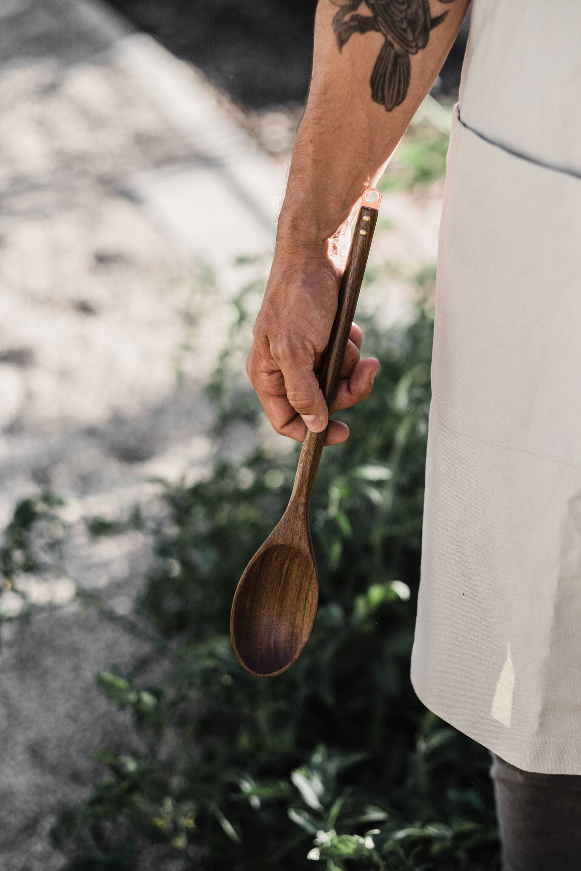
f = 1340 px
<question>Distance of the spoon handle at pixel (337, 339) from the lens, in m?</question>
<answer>roughly 0.772 metres</answer>
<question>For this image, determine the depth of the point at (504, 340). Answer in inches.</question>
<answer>roughly 28.0 inches</answer>
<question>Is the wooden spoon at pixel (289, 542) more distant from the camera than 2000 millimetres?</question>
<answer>no</answer>
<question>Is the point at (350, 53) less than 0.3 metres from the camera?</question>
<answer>no</answer>
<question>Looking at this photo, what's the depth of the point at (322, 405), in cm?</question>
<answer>roughly 77.5 centimetres</answer>
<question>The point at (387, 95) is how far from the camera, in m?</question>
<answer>roughly 0.742 metres</answer>
